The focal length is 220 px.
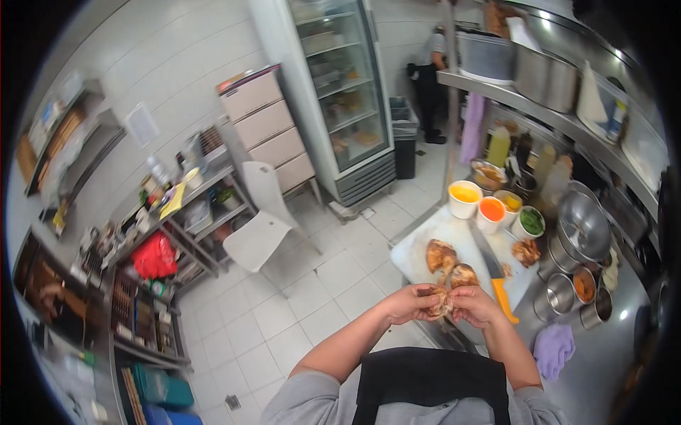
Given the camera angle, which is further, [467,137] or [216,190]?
[216,190]

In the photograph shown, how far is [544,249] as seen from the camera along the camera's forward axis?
44.6cm

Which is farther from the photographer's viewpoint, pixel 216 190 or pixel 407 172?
pixel 407 172

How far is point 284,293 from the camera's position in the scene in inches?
61.08

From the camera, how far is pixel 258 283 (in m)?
1.65

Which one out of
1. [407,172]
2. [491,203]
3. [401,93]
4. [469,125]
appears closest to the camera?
[491,203]

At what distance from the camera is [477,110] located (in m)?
0.56

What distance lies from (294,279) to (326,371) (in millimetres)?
1324

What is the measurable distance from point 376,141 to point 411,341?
1482 millimetres

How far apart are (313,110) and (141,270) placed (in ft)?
5.82

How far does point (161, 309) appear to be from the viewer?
131.1cm

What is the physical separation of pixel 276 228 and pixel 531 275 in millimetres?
1358

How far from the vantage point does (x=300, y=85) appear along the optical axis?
3.304 feet

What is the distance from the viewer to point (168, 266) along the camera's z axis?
1.25m

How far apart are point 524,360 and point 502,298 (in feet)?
0.66

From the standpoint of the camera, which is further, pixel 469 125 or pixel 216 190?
pixel 216 190

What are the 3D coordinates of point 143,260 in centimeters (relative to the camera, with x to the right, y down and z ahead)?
(-156.7, 31.4, 115.7)

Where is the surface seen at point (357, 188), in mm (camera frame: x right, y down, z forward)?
(120, -257, 1709)

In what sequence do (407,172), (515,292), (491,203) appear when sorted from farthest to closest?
(407,172) → (491,203) → (515,292)

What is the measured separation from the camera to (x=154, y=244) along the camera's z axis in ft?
3.89

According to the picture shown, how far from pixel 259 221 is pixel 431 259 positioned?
1.24m

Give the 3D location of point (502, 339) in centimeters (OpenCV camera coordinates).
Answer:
(30.3, 22.4, 28.3)

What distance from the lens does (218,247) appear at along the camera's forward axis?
1.82 m
